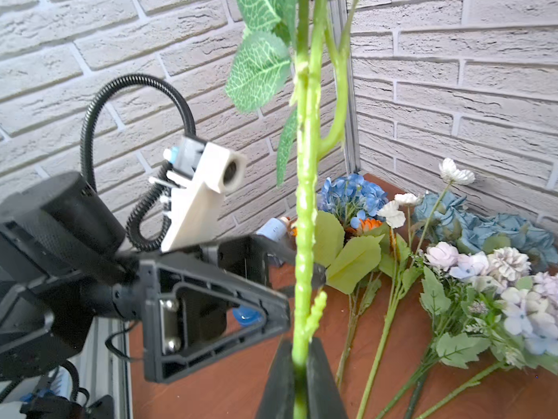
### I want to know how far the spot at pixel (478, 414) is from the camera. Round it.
33 centimeters

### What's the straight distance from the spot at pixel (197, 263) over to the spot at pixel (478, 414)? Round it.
41 centimeters

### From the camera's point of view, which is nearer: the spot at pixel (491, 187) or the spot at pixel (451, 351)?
The spot at pixel (451, 351)

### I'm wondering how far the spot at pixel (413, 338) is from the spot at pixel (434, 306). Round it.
7 centimeters

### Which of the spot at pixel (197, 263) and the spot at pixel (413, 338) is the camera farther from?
The spot at pixel (413, 338)

